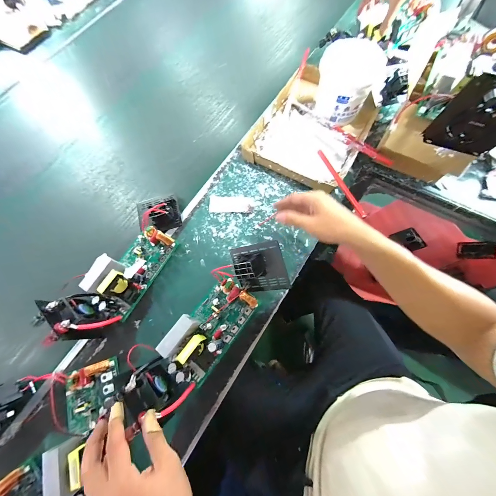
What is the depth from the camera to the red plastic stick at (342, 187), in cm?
45.0
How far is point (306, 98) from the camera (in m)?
0.511
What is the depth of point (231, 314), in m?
0.334
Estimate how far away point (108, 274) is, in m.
0.386
